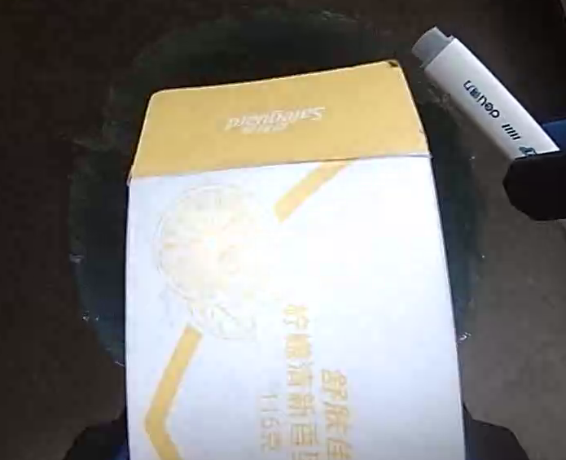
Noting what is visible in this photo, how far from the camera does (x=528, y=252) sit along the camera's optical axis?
0.59 m

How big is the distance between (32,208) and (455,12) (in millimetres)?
539

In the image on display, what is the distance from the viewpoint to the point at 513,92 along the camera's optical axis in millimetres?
566

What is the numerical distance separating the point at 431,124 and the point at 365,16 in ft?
1.00

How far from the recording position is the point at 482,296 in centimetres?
58.4

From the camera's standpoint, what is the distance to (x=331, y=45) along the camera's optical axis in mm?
280

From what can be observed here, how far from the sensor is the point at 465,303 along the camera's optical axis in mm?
278

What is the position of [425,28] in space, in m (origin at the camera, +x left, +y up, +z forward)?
(-0.166, 0.239, 0.544)

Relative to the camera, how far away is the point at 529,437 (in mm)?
615

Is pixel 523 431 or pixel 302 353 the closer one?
pixel 302 353

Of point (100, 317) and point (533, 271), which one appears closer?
point (100, 317)

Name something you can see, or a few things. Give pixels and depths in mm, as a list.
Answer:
- pen [489,103]: 120 mm

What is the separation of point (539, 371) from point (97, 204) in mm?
604

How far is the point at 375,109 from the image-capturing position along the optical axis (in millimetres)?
97

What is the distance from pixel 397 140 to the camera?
93 mm

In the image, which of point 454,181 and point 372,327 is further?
point 454,181

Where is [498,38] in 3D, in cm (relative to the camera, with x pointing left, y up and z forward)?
(-26.7, 24.4, 55.8)

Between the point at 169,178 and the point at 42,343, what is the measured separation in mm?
510
